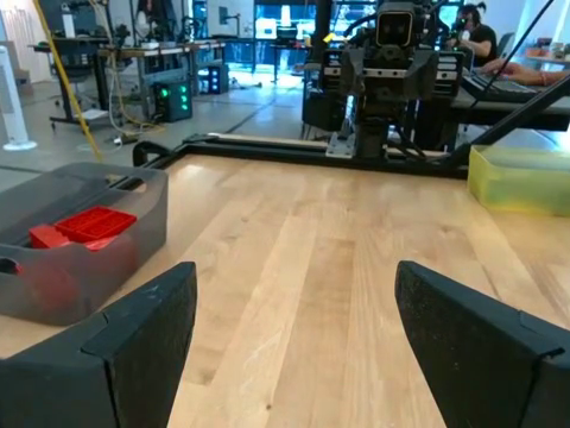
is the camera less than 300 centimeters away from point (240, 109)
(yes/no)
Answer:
no
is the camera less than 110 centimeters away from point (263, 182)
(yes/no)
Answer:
yes
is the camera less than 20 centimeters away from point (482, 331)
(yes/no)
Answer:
yes
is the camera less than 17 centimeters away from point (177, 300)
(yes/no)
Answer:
yes
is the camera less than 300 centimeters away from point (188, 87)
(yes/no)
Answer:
no
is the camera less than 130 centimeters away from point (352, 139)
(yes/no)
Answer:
yes
